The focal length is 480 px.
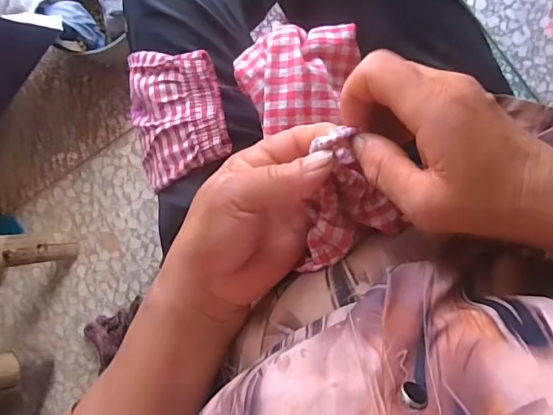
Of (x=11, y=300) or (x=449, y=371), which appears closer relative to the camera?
(x=449, y=371)

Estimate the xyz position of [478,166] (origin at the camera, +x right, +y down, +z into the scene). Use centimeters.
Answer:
(9.2, -1.9, 21.2)

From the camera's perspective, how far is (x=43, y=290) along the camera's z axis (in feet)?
2.849

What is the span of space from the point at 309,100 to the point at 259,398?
18.7 cm

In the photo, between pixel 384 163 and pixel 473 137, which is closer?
pixel 473 137

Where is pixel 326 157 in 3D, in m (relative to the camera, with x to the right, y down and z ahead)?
(0.027, -0.027, 0.253)

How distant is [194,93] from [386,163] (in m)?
0.254

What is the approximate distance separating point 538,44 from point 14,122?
0.908m

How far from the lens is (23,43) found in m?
0.685

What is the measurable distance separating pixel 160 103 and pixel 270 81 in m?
0.161

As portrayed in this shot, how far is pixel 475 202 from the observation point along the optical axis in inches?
8.42

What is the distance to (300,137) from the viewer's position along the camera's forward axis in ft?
0.911

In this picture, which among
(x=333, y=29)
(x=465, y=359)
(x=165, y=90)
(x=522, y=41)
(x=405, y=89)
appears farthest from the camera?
(x=522, y=41)

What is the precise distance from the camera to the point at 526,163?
22.0 cm

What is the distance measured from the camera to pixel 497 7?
0.746 metres

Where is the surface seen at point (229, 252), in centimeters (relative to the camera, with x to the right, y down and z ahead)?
(-2.5, 2.4, 26.5)

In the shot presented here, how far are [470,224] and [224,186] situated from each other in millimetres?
126

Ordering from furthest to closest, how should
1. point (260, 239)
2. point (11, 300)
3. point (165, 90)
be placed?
point (11, 300) > point (165, 90) > point (260, 239)

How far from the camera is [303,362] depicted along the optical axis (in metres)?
0.224

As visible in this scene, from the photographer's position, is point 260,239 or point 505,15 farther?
point 505,15

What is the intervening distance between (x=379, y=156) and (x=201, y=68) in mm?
247

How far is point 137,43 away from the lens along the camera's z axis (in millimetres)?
467

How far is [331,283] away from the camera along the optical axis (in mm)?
285
